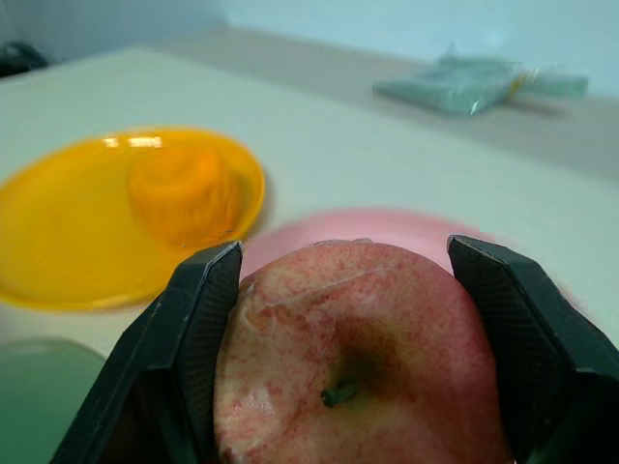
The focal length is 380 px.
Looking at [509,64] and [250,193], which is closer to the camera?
[250,193]

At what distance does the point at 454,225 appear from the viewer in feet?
0.76

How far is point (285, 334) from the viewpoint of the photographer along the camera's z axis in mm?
76

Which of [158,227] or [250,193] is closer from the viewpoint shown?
[158,227]

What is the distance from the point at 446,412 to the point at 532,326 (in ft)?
0.07

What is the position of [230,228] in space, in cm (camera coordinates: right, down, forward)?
(-4.9, -0.2, 25.3)

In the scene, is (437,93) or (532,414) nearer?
(532,414)

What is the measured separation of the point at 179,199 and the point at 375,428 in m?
0.19

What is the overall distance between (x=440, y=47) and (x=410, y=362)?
1.732ft

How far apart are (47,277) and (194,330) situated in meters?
0.22

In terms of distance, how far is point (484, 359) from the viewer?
69mm

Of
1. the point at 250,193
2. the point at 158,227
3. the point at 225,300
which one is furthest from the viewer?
the point at 250,193

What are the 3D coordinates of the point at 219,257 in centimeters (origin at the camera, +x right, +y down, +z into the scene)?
(-1.9, 0.6, 8.7)

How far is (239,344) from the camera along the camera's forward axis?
75mm

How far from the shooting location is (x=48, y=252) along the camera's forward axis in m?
0.25

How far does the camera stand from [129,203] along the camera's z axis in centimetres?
28.5

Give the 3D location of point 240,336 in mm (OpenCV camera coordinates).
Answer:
(-13, 21, 76)

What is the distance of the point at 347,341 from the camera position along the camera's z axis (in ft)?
0.25

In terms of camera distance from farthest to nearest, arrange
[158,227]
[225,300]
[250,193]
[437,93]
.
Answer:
[437,93] > [250,193] > [158,227] > [225,300]

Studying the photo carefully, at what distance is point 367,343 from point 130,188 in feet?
0.65

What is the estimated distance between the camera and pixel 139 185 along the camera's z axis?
0.23m

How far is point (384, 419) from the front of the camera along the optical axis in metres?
0.07
